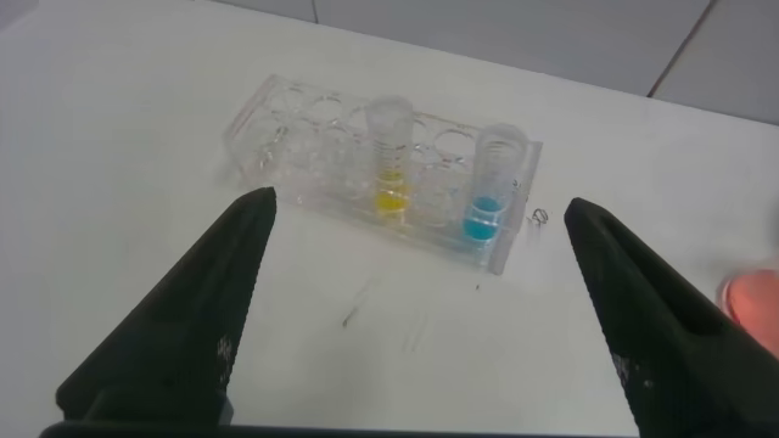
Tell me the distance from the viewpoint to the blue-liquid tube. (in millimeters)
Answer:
~240 mm
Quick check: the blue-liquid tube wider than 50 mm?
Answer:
no
